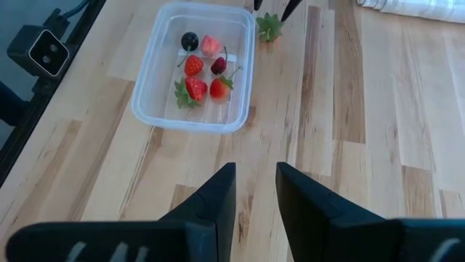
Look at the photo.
The spot occupied by the strawberry at (211, 46) is where the dark round berry at (189, 39) needs to end up; what move in the camera's left/right, up/down and forward/back directions gets it there?
Answer: right 2.9 centimeters, down 1.0 centimeters and back 0.2 centimeters
In terms of width, is the strawberry at (211, 46) smaller than 4 centimeters?
Answer: yes
